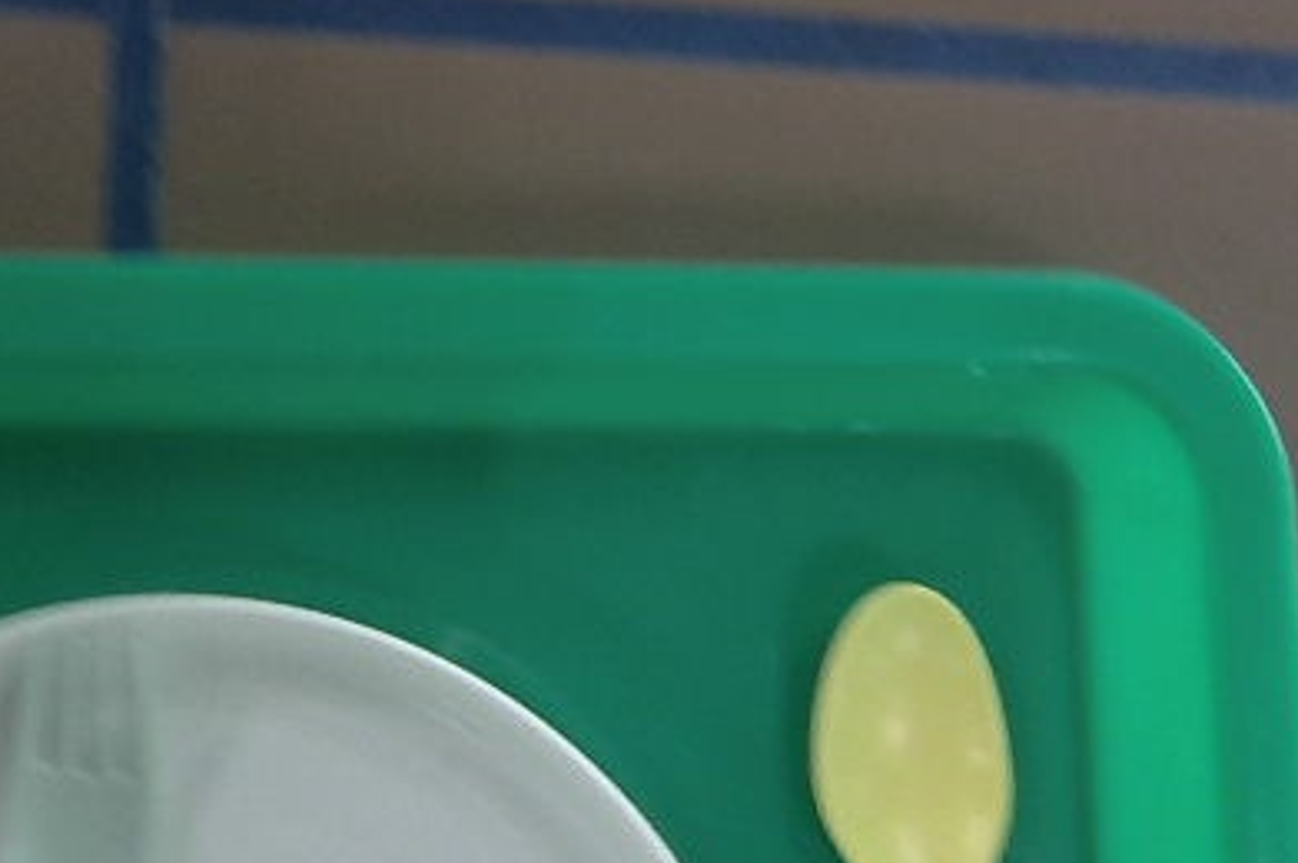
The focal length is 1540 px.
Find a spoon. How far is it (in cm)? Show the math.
Pixel: (911, 751)
Endpoints: (821, 816), (1007, 816)
Size in the image = 1007 - 821 = 186 px
True size ~ 3.1 cm
Distance = focal length * true size / size in the image = 1540 * 3.1 / 186 = 25.7 cm
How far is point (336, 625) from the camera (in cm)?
24.3
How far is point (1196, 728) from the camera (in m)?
0.251
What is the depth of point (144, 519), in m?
0.252
